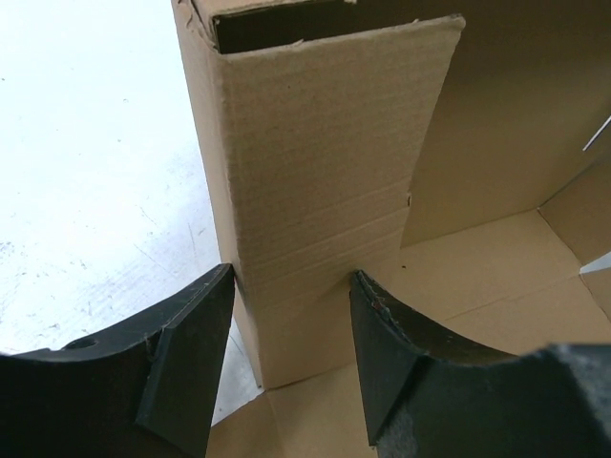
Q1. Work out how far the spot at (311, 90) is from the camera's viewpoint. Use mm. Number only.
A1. 81

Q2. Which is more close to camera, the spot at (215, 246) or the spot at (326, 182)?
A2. spot at (326, 182)

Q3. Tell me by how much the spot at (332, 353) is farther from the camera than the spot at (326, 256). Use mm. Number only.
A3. 71

